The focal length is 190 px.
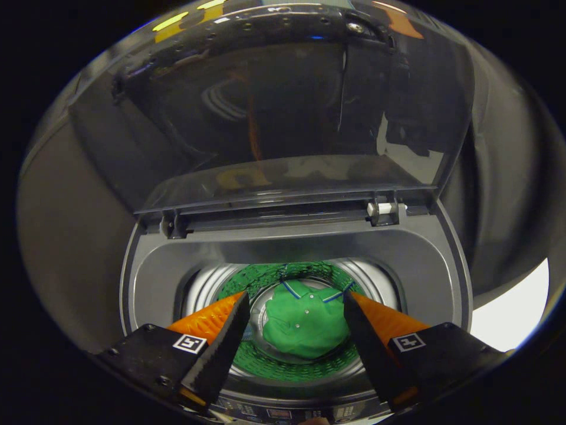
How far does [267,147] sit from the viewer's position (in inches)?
5.48

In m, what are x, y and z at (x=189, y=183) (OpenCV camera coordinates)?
(-0.088, -0.031, 0.166)

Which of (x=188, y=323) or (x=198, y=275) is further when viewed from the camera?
(x=198, y=275)

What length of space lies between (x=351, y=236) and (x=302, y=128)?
0.12m

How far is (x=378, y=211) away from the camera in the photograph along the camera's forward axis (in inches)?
6.41

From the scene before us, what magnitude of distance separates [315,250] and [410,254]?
0.10 m

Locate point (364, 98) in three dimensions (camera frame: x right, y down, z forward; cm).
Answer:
(5.2, -8.9, 10.0)

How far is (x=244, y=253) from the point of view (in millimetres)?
195

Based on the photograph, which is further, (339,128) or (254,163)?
(254,163)

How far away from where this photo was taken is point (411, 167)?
5.53 inches

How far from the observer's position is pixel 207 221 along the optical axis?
0.661ft

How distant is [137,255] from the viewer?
182 mm

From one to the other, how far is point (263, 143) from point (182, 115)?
0.07 metres

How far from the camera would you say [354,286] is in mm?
193

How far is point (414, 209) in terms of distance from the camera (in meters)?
0.17

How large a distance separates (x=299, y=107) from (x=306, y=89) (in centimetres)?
1.6

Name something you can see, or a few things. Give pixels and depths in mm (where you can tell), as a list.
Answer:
- grey top-loading washing machine (418,260): 157 mm
- green garment (303,323)
